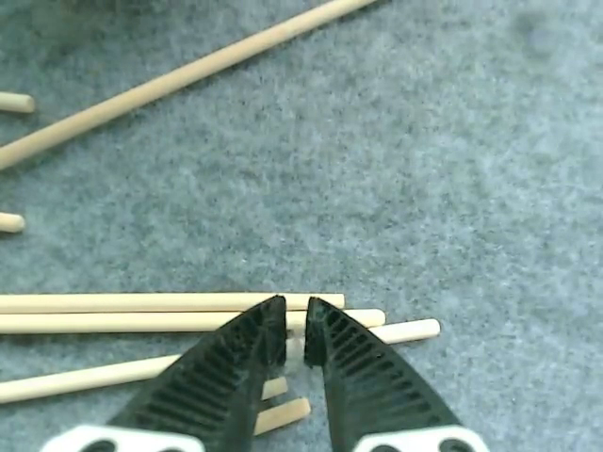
Tell me: the spot at (371, 334) or the grey bench at (452, 169), which is nearer the camera?
Of the spot at (371, 334) and the grey bench at (452, 169), the shallower in depth is the spot at (371, 334).
What distance separates the spot at (213, 395) from the camera?
The spot at (213, 395) has a depth from the camera of 3.4in.
What is the distance between the camera and the spot at (276, 410)?
The distance between the lens and the spot at (276, 410) is 5.1in.
the spot at (440, 407) vs the spot at (315, 285), which is further away
Between the spot at (315, 285) and the spot at (440, 407), the one that lies farther from the camera is the spot at (315, 285).
Distance of the spot at (422, 363) from camera < 2in? Write 1 for yes and 0 for no.
0
Please tell me the depth of the spot at (205, 266) as seen from the camera.
From the viewpoint of this photo, the spot at (205, 266) is 5.4in away.
Determine the distance from the spot at (276, 410) to the grey bench at (452, 169).
The distance from the spot at (276, 410) to the grey bench at (452, 169) is 3.9in.
